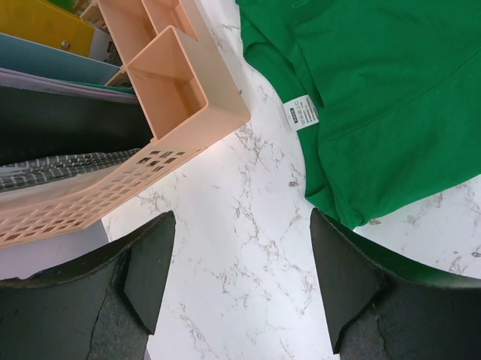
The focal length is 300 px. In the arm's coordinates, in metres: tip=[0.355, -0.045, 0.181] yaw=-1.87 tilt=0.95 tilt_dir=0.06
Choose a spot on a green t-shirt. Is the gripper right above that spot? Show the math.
Green t-shirt: pixel (388, 70)
Spot straight below the gripper: (313, 197)
Offset right in the image ≈ 0.066 m
Offset up in the image ≈ 0.110 m
Image right, in the arm's axes = (cos(yaw), sin(yaw)) = (cos(-1.87), sin(-1.87)) = (-0.295, -0.956)
Image up, in the arm's axes = (-sin(yaw), cos(yaw)) = (0.956, -0.295)
Move = offset right × image right + offset up × image up = 0.066 × (-0.295, -0.956) + 0.110 × (0.956, -0.295) = (0.086, -0.096) m
New position = tip + move = (0.355, -0.045) + (0.086, -0.096) = (0.441, -0.141) m
Length of the move = √(0.086² + (-0.096)²) = 0.129 m
Lined up (within 0.02 m)? 0.129 ≥ 0.02, so no
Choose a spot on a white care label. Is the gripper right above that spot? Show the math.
White care label: pixel (301, 112)
Spot straight below the gripper: (313, 197)
Offset right in the image ≈ -0.012 m
Offset up in the image ≈ 0.083 m
Image right, in the arm's axes = (cos(yaw), sin(yaw)) = (cos(-1.87), sin(-1.87)) = (-0.295, -0.956)
Image up, in the arm's axes = (-sin(yaw), cos(yaw)) = (0.956, -0.295)
Move = offset right × image right + offset up × image up = -0.012 × (-0.295, -0.956) + 0.083 × (0.956, -0.295) = (0.083, -0.013) m
New position = tip + move = (0.355, -0.045) + (0.083, -0.013) = (0.438, -0.058) m
Length of the move = √(0.083² + (-0.013)²) = 0.084 m
Lined up (within 0.02 m)? 0.084 ≥ 0.02, so no
